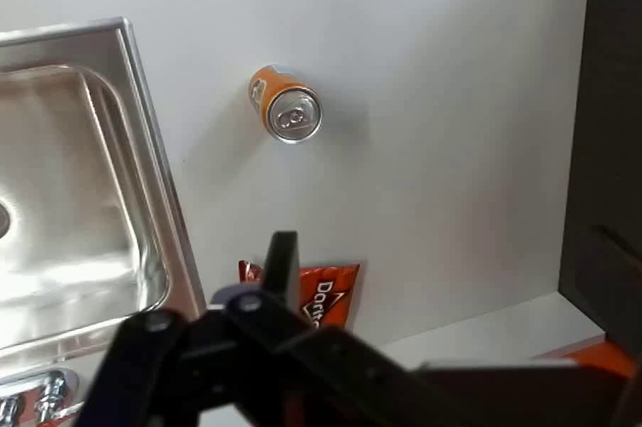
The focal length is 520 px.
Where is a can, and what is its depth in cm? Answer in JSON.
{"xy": [283, 99], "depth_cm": 46.5}
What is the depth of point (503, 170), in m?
0.69
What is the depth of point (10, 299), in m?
0.66
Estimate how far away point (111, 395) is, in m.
0.09
